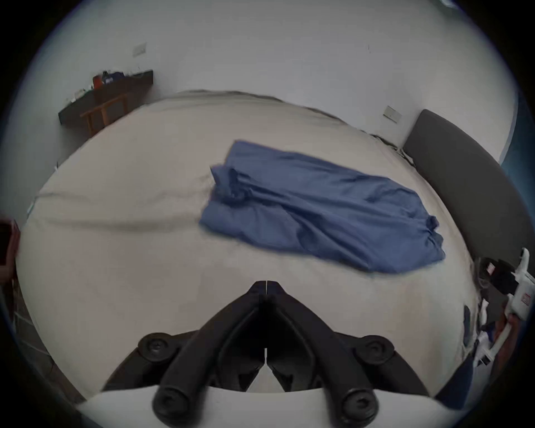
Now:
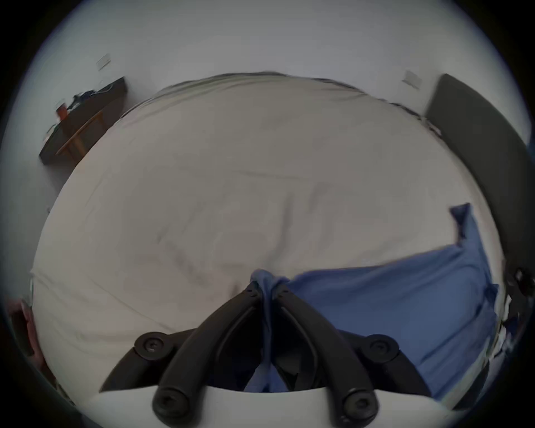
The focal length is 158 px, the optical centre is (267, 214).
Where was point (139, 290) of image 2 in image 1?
[167, 183]
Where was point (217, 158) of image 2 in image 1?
[225, 141]
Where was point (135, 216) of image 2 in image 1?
[170, 156]
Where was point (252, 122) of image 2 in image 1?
[249, 128]
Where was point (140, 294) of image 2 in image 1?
[167, 185]
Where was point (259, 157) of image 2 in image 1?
[248, 144]
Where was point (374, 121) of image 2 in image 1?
[338, 140]
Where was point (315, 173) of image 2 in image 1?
[278, 155]
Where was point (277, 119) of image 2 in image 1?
[265, 129]
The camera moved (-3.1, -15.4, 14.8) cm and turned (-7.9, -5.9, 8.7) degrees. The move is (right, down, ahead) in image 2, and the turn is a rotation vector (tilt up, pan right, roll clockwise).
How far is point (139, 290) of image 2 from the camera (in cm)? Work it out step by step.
Same point in image 1: (167, 183)
Lens distortion: too large to triangulate
Depth ≈ 12.7 cm
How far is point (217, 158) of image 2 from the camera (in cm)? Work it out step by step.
Same point in image 1: (225, 141)
Lens distortion: too large to triangulate
Depth ≈ 24.5 cm
